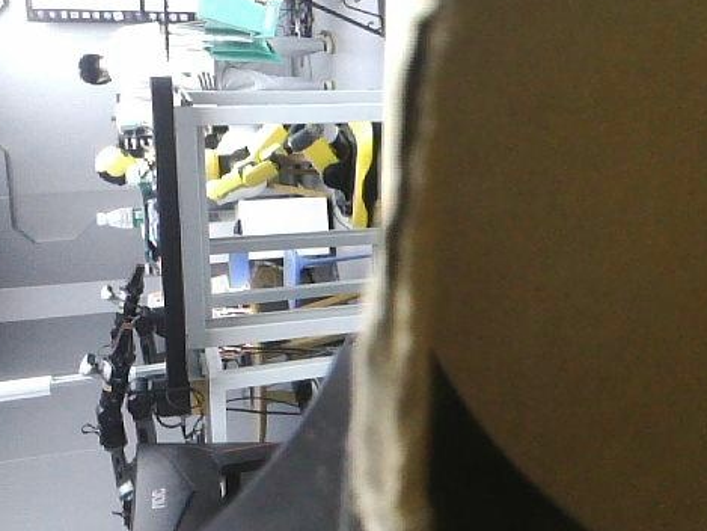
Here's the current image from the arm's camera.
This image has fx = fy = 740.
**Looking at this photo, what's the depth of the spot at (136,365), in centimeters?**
242.5

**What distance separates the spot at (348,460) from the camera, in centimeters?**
8.6

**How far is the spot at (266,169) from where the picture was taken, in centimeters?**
455.8

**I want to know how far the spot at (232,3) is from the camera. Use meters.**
3.941

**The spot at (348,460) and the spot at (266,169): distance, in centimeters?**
454.6

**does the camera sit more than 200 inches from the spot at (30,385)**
No.

